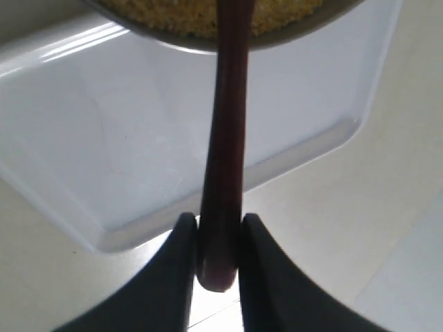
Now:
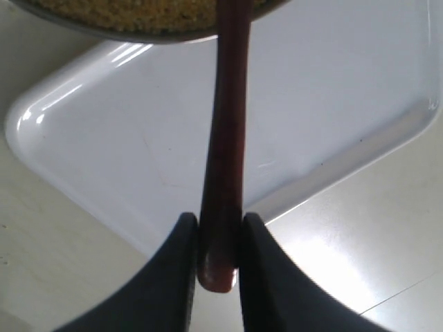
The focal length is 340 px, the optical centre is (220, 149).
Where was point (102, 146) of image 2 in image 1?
[53, 128]
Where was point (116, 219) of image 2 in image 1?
[52, 206]
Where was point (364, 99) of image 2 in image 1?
[307, 111]
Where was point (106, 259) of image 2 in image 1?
[31, 247]
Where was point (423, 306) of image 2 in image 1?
hidden
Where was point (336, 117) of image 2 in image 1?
[282, 124]
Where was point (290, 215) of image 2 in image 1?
hidden
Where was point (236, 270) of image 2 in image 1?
moved
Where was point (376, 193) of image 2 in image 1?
[295, 192]
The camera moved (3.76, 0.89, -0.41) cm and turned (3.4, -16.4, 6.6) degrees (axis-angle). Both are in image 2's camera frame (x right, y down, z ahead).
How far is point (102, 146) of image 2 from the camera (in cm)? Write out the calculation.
Same point in image 1: (53, 128)
Lens distortion: small
With the camera's turn undone = (53, 128) rotated by (-3.4, 16.4, -6.6) degrees = (161, 162)
Disparity in x = 161 - 102 = 59 px
Pixels from centre = 161 - 220 = -59 px
Depth = (focal length * move right - pixels from centre * move ahead) / disparity = (340 * 3.76 - (-59) * (-0.41)) / 59 = (1278.4 - 24.19) / 59 = 1254.21 / 59 = 21.3 cm
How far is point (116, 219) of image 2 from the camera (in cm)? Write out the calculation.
Same point in image 1: (52, 206)
Lens distortion: small
With the camera's turn undone = (52, 206) rotated by (-3.4, 16.4, -6.6) degrees = (167, 233)
Disparity in x = 167 - 116 = 51 px
Pixels from centre = 167 - 220 = -53 px
Depth = (focal length * move right - pixels from centre * move ahead) / disparity = (340 * 3.76 - (-53) * (-0.41)) / 51 = (1278.4 - 21.73) / 51 = 1256.67 / 51 = 24.6 cm
